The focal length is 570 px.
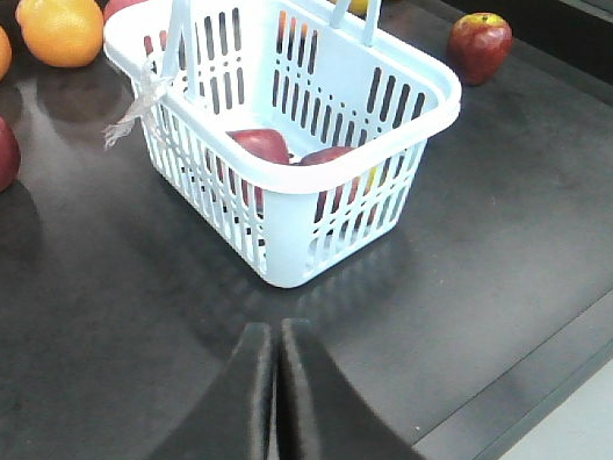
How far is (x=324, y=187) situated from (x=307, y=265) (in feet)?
0.357

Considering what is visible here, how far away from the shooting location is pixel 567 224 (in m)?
0.555

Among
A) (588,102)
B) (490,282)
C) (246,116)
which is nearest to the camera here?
(490,282)

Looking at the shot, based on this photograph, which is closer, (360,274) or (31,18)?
(360,274)

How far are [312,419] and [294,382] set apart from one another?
12 mm

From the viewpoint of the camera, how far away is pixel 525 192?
1.919 ft

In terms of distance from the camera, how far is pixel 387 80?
0.483m

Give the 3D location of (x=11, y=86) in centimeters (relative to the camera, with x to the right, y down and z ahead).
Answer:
(-35.4, -17.2, 66.3)

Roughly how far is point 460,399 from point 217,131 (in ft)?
0.843

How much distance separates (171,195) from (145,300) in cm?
12.6

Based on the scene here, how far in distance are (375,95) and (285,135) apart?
0.113 meters

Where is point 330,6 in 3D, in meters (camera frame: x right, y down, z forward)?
(0.021, -0.198, 0.505)

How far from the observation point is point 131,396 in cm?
40.2

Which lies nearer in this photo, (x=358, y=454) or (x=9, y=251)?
(x=358, y=454)

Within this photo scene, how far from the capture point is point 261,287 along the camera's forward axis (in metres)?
0.479

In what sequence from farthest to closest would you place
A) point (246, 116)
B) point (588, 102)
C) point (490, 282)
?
point (588, 102)
point (246, 116)
point (490, 282)

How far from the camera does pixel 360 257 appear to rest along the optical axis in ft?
1.672

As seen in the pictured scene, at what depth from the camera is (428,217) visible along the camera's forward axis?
551 millimetres

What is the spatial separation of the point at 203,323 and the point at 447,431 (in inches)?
7.67

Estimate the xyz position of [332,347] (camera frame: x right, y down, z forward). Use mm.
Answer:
(20, 92, 442)

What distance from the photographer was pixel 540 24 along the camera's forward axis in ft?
2.578

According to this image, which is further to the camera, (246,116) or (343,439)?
(246,116)

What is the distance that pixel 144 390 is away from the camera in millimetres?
407
